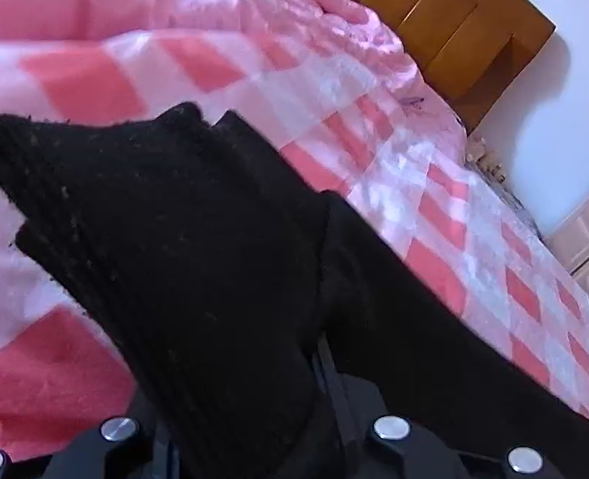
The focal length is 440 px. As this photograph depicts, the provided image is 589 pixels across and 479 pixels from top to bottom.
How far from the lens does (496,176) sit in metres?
1.766

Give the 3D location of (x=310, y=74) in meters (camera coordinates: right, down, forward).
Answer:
(0.017, -0.160, 0.416)

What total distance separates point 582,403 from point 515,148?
1647mm

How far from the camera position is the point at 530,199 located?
1804 millimetres

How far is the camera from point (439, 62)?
58.94 inches

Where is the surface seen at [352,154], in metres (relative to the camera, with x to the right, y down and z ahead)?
(0.051, -0.073, 0.383)

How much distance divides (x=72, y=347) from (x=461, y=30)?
1.694 metres

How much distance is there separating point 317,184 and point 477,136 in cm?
168.5

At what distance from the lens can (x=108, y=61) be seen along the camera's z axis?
0.713ft

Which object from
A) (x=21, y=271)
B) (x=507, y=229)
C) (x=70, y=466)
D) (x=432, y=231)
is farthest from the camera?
(x=507, y=229)

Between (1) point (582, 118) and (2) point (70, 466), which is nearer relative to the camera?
(2) point (70, 466)

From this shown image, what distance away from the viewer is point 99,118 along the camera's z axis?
19.6 centimetres

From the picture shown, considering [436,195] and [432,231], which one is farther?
[436,195]

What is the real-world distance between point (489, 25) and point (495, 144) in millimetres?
524

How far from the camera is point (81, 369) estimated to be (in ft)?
0.419

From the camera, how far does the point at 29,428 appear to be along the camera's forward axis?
0.344 feet

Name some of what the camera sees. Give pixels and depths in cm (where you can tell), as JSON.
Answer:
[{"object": "black pants", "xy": [187, 251]}, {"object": "pink checked sheet", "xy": [29, 279], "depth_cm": 13.4}]

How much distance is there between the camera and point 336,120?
406 millimetres
